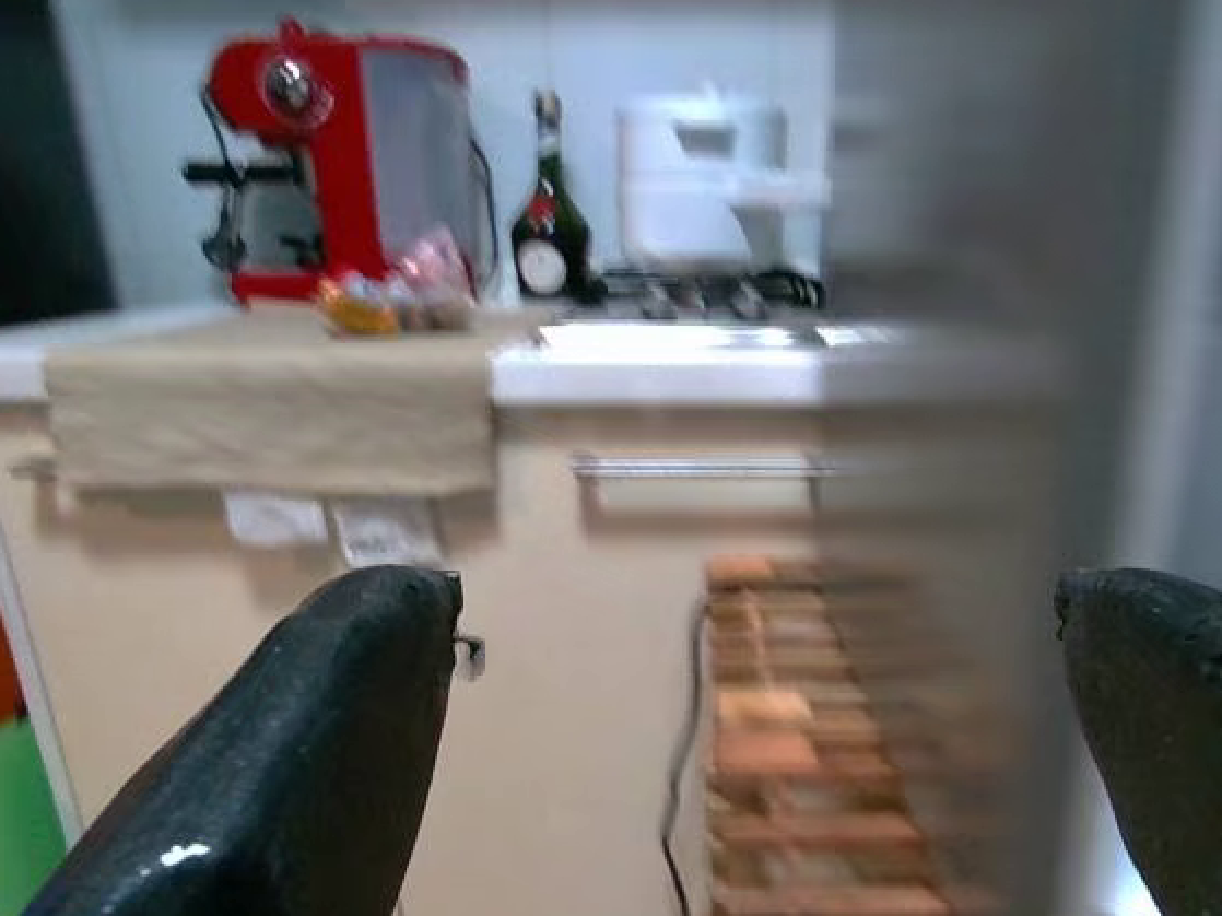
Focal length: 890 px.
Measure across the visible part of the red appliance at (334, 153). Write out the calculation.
Physical size: about 32.8 cm
Opposite edges: (184, 174), (470, 135)
Apparent size = sqrt((470 - 184)^2 + (174 - 135)^2) = 289 px
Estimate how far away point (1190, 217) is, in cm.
21.5
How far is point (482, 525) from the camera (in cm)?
69.7
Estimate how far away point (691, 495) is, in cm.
68.9
